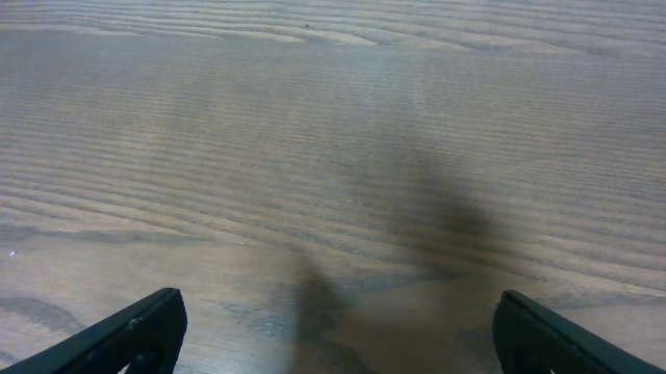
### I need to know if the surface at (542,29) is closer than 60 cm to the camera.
Yes.

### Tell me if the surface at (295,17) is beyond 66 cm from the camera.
No.

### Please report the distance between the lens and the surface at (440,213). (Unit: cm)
It's 19.7 cm away.

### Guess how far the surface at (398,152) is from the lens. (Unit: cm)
I'd say 22.0 cm.

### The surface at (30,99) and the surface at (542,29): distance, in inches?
It comes to 16.5 in.

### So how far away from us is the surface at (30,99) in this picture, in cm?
The surface at (30,99) sits about 27.3 cm away.

